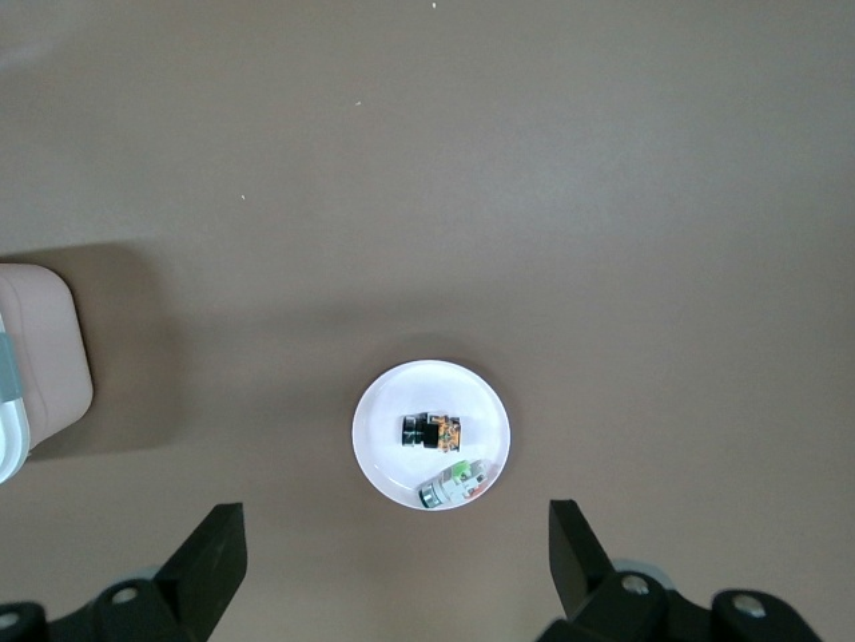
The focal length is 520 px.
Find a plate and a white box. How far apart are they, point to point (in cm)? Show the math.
Plate: at (444, 388), depth ~ 60.5 cm
White box: at (46, 381), depth ~ 54.7 cm
Gap in the image plane ~ 42.7 cm
Depth gap = 60.5 - 54.7 = 5.8 cm
Distance = sqrt(gap in the image plane**2 + depth gap**2) = sqrt(42.7**2 + 5.8**2) = 43.1 cm
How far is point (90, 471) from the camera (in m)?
0.657
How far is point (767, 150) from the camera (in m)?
0.544
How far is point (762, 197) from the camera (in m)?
0.552
